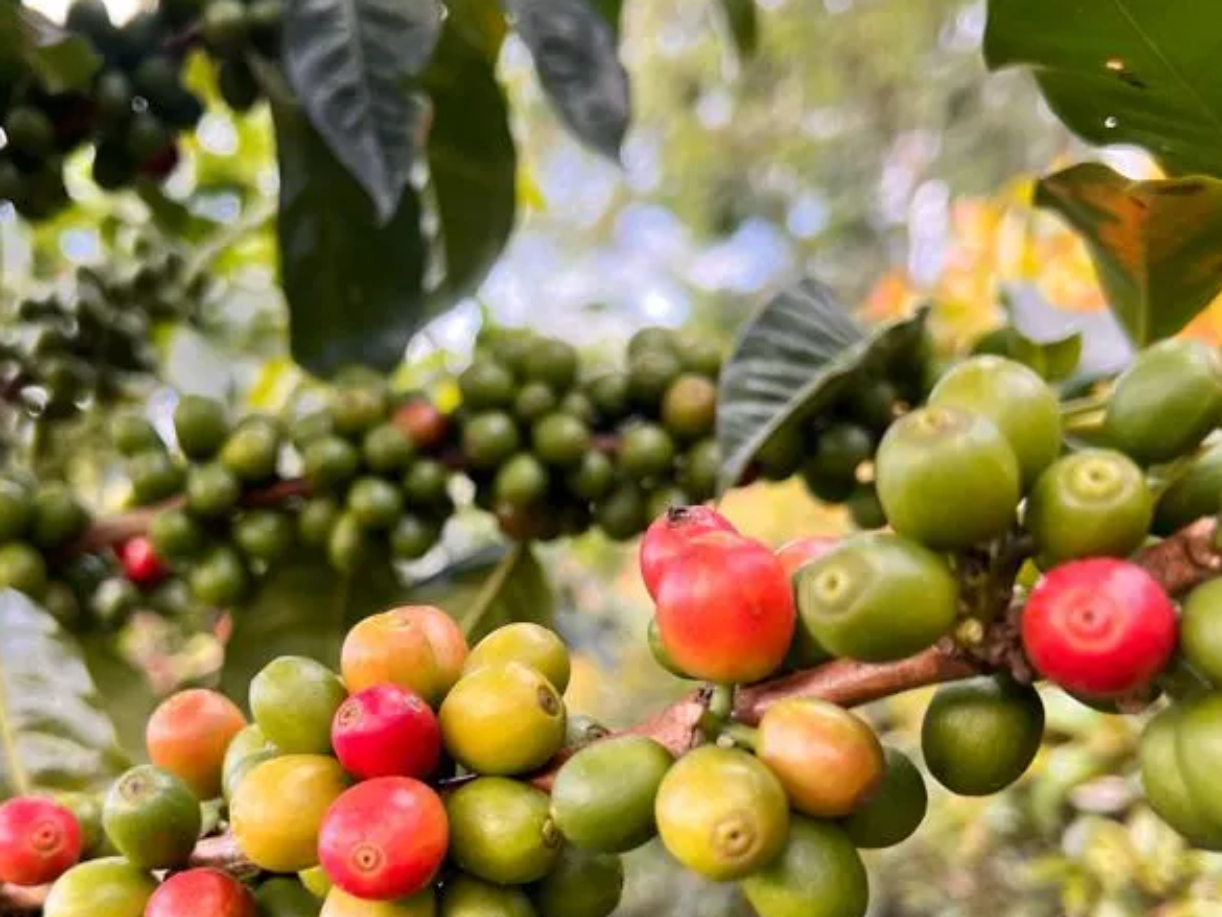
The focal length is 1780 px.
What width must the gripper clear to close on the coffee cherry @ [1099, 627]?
1.5 centimetres
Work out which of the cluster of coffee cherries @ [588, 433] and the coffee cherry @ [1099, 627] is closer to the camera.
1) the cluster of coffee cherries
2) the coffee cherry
2) the coffee cherry
